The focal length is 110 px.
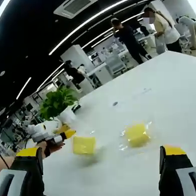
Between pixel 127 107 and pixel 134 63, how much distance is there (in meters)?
3.062

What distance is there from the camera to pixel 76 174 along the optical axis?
1.165ft

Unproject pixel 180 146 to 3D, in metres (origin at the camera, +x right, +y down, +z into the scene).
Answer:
(0.234, 0.136, 0.207)

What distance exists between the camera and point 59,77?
5351mm

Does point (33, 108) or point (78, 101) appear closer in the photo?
point (78, 101)

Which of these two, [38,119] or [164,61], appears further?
[38,119]

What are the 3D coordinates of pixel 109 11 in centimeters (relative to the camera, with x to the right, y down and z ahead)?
(52.6, -412.6, 373.4)

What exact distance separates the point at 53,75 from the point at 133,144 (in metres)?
5.716

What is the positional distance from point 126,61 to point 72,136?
324.8 centimetres

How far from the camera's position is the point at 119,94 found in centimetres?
75.5

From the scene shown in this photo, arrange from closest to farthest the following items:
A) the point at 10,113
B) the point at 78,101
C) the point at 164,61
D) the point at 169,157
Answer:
1. the point at 169,157
2. the point at 164,61
3. the point at 78,101
4. the point at 10,113

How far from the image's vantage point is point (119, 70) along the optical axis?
321.7 centimetres

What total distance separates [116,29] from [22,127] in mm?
6234

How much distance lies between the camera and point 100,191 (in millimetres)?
237

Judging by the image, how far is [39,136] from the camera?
13.65 inches

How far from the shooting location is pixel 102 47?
19.040 feet

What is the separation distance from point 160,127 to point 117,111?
0.980ft

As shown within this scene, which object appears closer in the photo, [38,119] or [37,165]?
[37,165]

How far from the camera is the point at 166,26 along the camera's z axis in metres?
1.270

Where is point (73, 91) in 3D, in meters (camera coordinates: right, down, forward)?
(-0.227, -0.060, 0.941)

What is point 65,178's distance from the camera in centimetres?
35.9

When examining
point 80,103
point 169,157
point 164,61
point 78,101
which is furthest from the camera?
point 78,101

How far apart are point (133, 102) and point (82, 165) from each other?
0.422 meters
